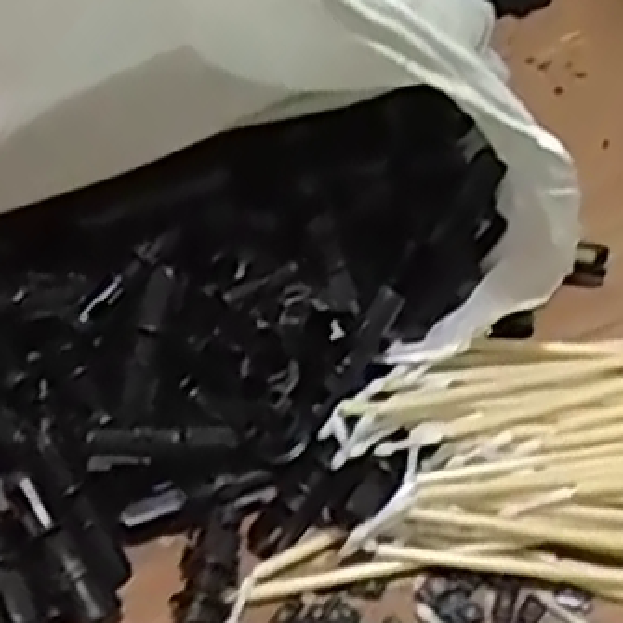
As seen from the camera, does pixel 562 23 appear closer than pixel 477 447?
No

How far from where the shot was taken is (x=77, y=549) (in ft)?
1.518

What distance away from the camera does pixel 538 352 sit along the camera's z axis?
51.5cm

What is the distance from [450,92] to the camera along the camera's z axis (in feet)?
1.332

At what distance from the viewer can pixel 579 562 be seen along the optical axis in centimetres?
47.5

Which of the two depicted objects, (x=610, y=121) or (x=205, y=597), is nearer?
(x=205, y=597)

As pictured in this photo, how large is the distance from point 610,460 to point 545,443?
2.9 cm

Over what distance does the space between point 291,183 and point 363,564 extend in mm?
179

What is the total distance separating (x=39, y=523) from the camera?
0.460 meters

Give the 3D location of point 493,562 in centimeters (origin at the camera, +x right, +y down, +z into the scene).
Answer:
(7.5, 10.3, 47.6)

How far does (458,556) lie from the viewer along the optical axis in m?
0.477

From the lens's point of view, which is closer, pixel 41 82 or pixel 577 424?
pixel 41 82

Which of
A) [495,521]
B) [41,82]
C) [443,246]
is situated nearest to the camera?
[41,82]

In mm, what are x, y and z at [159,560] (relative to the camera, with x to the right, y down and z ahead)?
(-64, 105, 498)

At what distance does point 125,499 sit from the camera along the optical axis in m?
0.488

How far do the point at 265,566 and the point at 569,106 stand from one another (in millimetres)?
315

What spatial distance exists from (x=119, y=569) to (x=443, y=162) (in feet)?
0.785

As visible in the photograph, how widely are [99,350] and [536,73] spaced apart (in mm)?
302

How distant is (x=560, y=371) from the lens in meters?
0.507

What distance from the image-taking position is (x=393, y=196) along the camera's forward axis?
529 millimetres

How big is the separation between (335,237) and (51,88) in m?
0.147

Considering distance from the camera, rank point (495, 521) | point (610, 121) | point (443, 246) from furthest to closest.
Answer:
1. point (610, 121)
2. point (443, 246)
3. point (495, 521)

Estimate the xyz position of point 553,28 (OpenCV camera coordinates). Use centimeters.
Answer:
(14.1, -16.5, 67.8)
